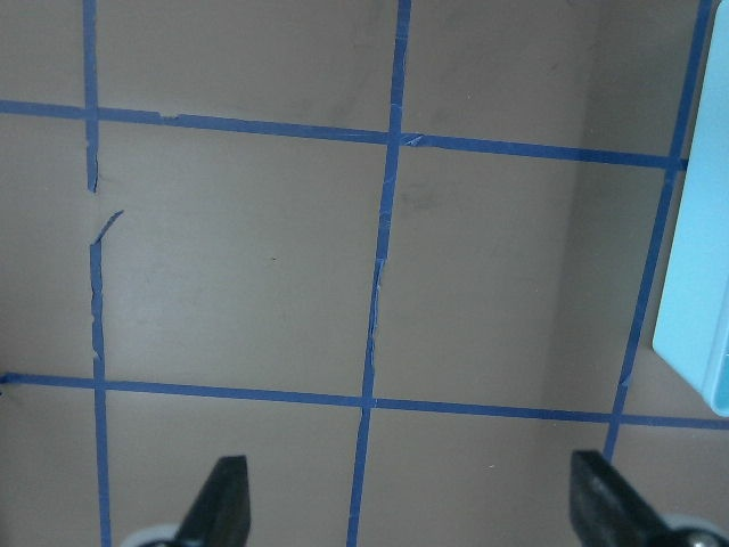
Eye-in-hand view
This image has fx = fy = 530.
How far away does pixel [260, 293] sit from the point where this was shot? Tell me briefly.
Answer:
46.8 centimetres from the camera.
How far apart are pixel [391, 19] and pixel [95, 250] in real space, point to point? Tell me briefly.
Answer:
Straight line: 31.2 centimetres.
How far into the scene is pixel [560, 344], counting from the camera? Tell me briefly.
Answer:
About 48.5 centimetres.
